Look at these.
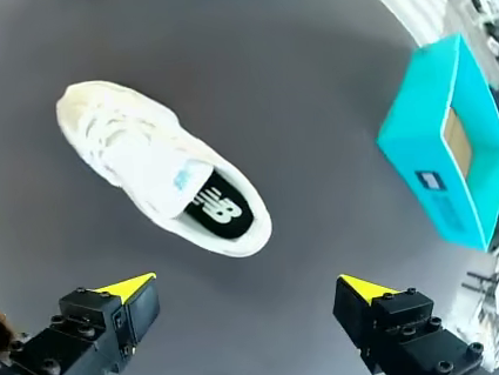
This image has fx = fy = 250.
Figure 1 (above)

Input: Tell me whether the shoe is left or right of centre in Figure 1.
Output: left
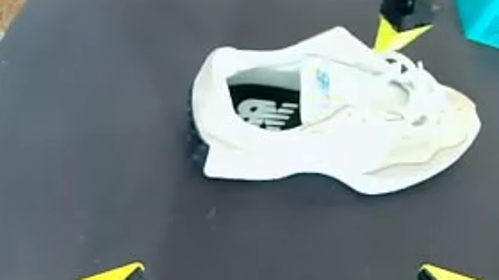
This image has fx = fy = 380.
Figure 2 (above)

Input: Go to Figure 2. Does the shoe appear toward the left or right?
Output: right
